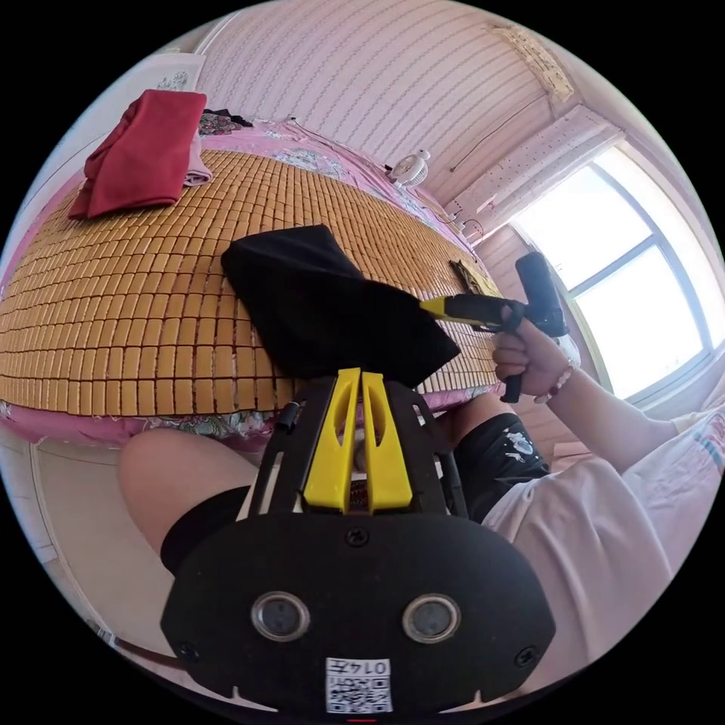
Question: Give the depth of the spot at (257, 426) relative to the camera. Use inches.
Answer: 10 in

Question: Give the depth of the spot at (520, 434) relative to the camera. Use inches.
Answer: 16 in

Question: Give the depth of the spot at (347, 202) relative to the camera. Use inches.
Answer: 23 in

Question: Give the depth of the spot at (214, 229) relative to the camera. Use inches.
Answer: 11 in

Question: Give the depth of the spot at (255, 222) relative to the camera. Use inches.
Answer: 13 in

Question: Give the depth of the spot at (204, 341) relative to the camera. Use inches.
Answer: 8 in

